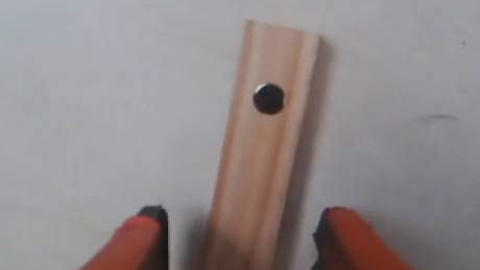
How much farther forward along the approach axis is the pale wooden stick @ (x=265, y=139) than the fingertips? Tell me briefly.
That'd be 0.4 in.

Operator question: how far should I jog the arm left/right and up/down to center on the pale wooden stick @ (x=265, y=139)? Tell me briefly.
It needs 0.2 in right and 0.9 in up.

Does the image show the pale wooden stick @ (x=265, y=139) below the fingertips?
No.

